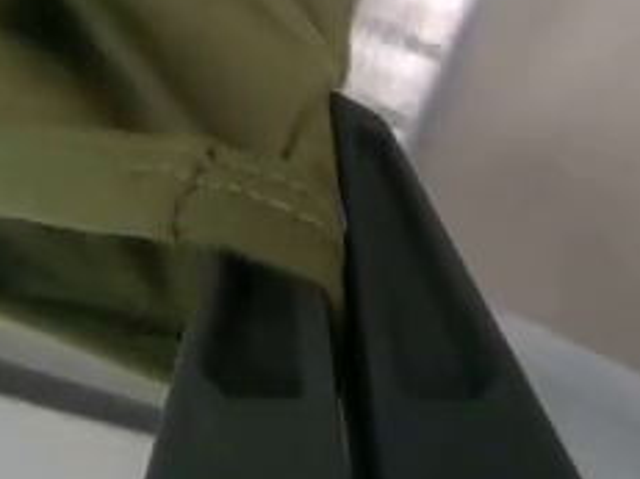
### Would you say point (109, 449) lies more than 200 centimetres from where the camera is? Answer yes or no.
No.

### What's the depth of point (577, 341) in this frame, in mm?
886 millimetres.

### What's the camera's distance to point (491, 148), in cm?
99.1 centimetres.

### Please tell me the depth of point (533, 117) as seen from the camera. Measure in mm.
972 millimetres.

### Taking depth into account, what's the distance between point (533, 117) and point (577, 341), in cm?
24.1 centimetres.

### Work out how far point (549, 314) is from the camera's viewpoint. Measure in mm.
910 millimetres.

